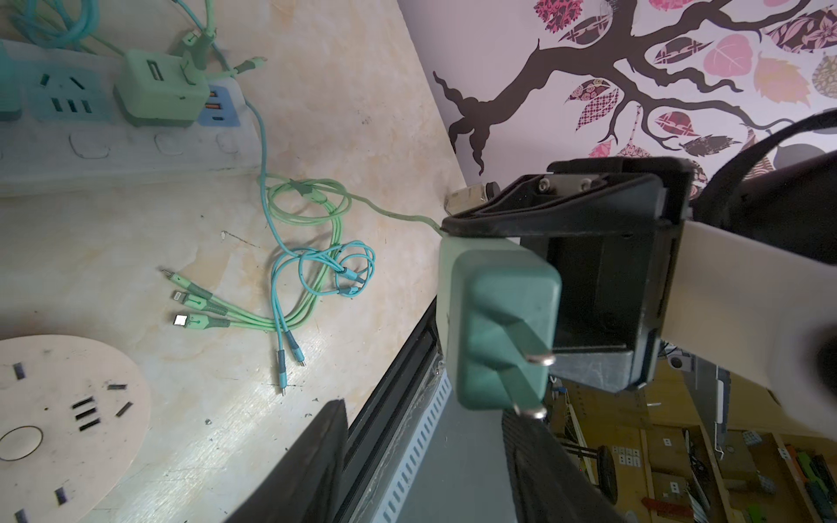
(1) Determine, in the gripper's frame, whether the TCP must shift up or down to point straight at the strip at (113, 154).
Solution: up
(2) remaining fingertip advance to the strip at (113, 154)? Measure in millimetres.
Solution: 139
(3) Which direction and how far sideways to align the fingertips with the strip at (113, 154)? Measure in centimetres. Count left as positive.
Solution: 20.6
